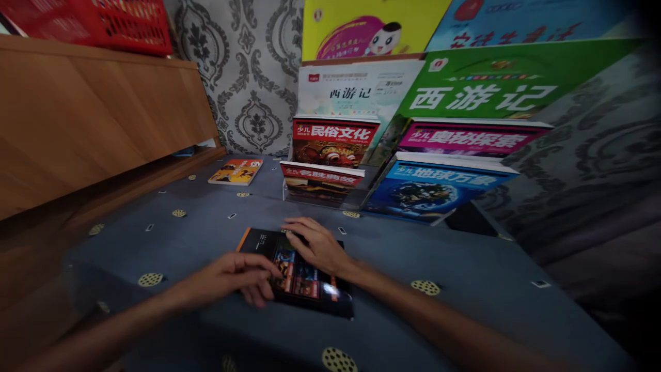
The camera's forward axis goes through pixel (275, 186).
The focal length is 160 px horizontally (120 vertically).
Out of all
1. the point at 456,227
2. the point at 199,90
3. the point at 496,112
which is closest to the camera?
the point at 496,112

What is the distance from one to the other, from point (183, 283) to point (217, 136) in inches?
29.34

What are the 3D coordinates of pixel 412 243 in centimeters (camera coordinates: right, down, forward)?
(28.1, 15.6, 33.5)

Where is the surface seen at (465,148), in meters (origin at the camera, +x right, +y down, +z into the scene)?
(0.306, -0.079, 0.263)

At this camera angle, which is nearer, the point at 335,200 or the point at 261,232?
the point at 261,232

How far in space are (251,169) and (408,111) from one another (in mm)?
470

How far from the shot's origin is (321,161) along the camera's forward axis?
367 millimetres

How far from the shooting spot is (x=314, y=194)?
0.43 m

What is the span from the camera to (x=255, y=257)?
0.24 m

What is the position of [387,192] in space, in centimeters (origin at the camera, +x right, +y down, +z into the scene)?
(23.3, 2.0, 34.1)

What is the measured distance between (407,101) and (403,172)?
152 mm

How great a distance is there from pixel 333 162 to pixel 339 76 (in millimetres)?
193

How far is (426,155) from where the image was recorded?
282 millimetres

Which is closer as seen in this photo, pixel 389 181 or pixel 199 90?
pixel 389 181

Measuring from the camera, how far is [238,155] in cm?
80.3

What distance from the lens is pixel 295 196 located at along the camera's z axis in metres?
0.46

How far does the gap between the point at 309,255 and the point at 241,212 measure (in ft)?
0.74

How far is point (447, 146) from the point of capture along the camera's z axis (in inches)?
10.57

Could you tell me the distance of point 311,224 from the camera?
0.29 meters

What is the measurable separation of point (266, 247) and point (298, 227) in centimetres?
9.9

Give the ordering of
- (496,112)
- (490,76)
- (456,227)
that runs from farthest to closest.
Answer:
1. (456,227)
2. (496,112)
3. (490,76)

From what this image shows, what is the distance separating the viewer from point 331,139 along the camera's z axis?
12.41 inches

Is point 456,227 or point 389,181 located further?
point 456,227
